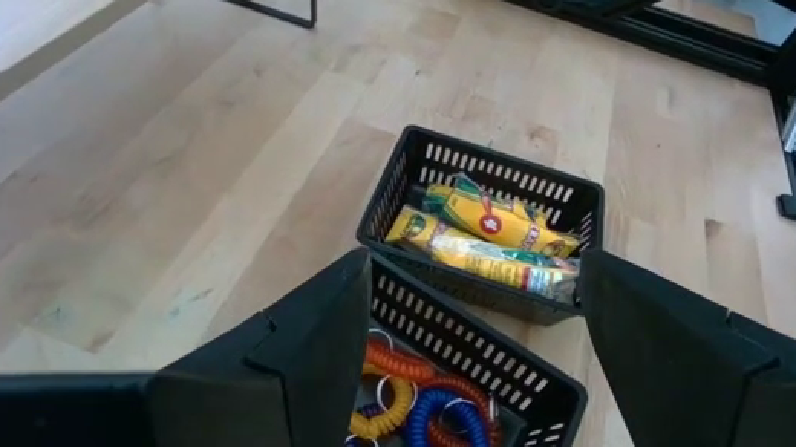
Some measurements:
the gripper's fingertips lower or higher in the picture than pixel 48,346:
higher
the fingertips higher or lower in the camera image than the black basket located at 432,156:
lower
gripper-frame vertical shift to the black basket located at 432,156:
5.9 cm down
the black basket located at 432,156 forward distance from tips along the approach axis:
27.0 cm
